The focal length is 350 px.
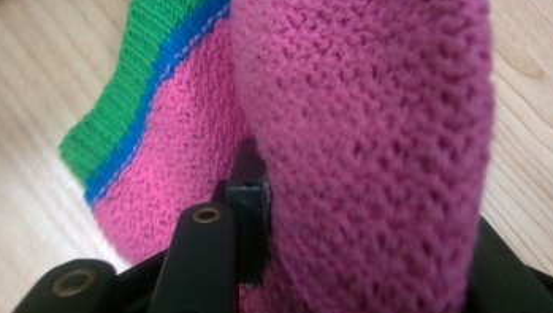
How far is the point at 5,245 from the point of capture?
0.380 feet

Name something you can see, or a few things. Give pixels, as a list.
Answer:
- knit (352,116)

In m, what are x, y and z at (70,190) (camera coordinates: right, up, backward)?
(-0.071, -0.012, -0.118)

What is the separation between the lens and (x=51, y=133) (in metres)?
0.120

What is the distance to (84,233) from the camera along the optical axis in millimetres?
118

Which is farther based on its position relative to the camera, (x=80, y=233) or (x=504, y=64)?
(x=504, y=64)

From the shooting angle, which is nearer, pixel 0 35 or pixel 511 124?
pixel 0 35

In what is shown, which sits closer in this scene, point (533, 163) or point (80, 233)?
point (80, 233)

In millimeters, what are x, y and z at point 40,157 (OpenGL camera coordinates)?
(-82, 0, -119)

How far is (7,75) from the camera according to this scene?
0.391 ft

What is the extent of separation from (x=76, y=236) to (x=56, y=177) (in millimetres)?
22

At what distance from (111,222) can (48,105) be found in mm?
55

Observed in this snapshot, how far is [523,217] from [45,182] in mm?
183

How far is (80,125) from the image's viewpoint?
0.110 m

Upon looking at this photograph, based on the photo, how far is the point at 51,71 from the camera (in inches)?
4.76

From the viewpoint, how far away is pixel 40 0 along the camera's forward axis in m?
0.122

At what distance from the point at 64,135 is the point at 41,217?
2.9cm

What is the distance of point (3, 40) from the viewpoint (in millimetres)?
120
